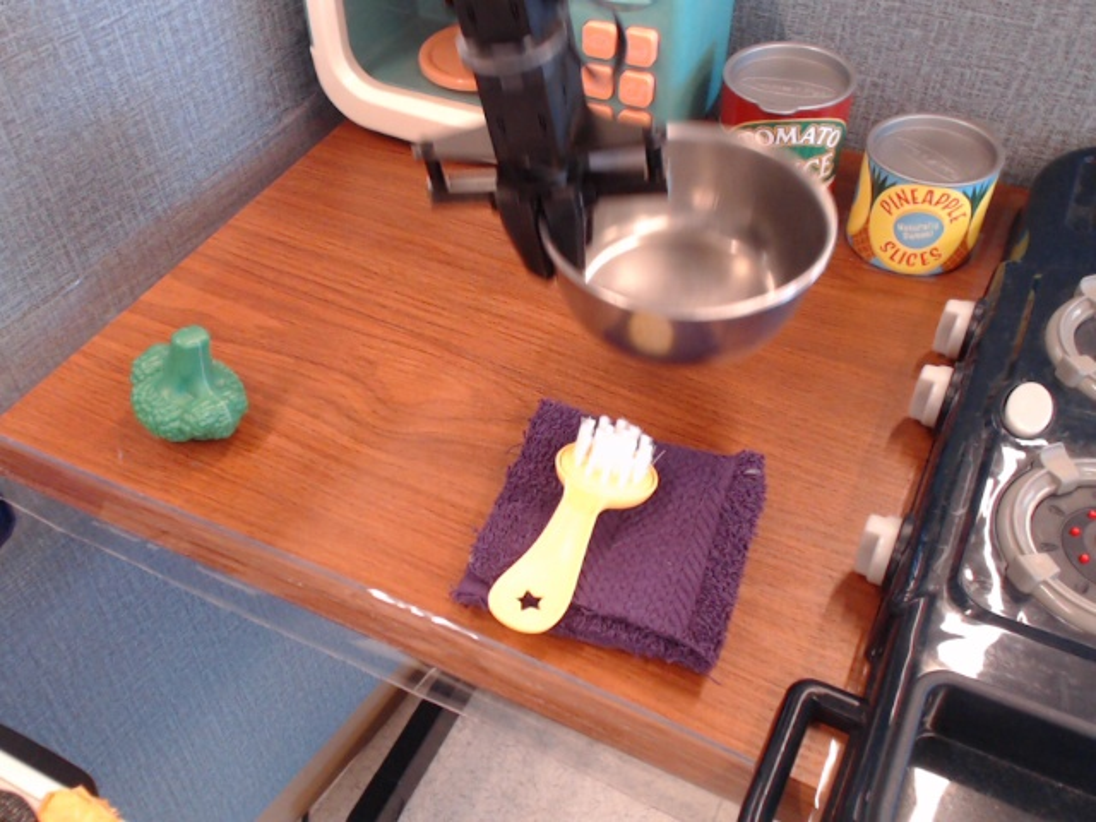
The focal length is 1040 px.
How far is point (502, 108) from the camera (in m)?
0.390
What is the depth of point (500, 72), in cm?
36.8
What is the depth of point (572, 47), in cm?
40.9
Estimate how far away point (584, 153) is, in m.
0.400
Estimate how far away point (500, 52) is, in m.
0.368
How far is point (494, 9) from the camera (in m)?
0.360
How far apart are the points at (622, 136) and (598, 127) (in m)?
0.013
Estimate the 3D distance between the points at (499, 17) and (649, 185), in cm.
9.0
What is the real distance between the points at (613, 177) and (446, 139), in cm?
7.0
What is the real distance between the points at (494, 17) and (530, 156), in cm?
5.6
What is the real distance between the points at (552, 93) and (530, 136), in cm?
2.1
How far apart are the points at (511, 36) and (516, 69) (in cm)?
1.1
